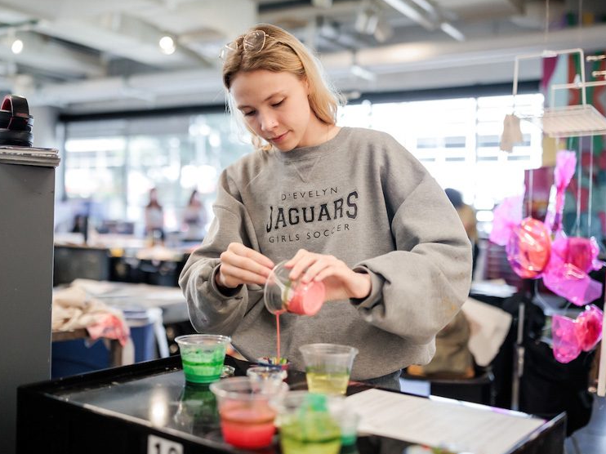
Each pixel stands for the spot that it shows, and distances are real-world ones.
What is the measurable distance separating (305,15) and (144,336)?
506cm

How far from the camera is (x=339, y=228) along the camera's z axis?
138 cm

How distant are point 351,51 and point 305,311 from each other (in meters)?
6.27

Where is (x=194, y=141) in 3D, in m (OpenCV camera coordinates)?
(-1.69, -1.34, 10.18)

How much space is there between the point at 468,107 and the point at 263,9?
107 inches

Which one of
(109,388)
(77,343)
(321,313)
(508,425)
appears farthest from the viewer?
(77,343)

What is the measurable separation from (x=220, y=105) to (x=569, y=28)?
17.1ft

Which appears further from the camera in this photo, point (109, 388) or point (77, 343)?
point (77, 343)

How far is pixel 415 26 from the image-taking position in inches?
320

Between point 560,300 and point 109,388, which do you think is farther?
point 560,300

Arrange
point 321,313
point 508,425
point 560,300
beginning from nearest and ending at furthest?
point 508,425 < point 321,313 < point 560,300

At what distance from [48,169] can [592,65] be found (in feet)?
19.5

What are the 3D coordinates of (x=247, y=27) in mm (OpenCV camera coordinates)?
(-563, -2012, 6537)

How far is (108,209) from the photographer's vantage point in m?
11.3

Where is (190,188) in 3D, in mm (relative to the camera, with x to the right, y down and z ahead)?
(-1774, -613, 10262)

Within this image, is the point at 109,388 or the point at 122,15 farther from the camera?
the point at 122,15

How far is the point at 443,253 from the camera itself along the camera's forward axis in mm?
1214

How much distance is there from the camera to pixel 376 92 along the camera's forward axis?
8.47 meters

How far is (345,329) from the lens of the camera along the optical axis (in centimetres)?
133

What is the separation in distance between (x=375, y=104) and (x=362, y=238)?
7386mm

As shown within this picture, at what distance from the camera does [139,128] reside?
35.8 feet

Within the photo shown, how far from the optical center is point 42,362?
1.47m

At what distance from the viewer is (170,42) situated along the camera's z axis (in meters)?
6.87
